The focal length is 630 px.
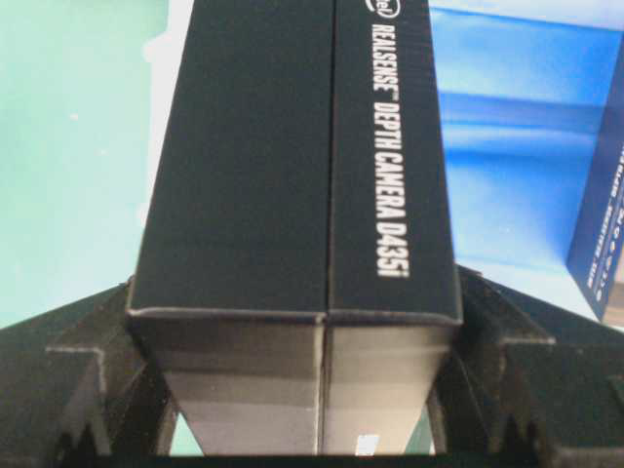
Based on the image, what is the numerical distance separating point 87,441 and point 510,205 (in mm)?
348

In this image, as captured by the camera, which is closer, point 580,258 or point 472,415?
point 472,415

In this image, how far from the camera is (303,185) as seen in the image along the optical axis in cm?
11.0

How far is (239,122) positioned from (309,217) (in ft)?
0.075

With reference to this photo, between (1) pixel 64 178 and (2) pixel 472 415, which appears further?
(1) pixel 64 178

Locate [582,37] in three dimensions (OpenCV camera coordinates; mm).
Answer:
(158, -118, 365)

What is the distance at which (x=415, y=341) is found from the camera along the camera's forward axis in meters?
0.103

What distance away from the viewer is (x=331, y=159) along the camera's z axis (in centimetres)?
11.2

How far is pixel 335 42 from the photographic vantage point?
12.6cm

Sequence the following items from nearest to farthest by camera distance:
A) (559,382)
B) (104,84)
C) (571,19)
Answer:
(559,382) → (571,19) → (104,84)

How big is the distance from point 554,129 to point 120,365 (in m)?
0.345

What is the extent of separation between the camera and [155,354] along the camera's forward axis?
0.340 ft

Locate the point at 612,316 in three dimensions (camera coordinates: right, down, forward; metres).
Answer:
(0.151, 0.037, 0.314)

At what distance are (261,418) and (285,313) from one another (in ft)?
0.142

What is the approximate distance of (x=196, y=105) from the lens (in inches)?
4.60

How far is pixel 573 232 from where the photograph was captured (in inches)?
15.67

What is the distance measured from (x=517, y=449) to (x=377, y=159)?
0.172ft

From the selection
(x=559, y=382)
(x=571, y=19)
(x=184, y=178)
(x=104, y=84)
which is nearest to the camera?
(x=559, y=382)

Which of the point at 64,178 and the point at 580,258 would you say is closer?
the point at 580,258

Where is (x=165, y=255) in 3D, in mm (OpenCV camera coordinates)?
(-23, 2, 100)

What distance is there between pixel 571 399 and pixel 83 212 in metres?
0.466

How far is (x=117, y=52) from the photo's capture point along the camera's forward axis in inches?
17.74

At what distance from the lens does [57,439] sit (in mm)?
80
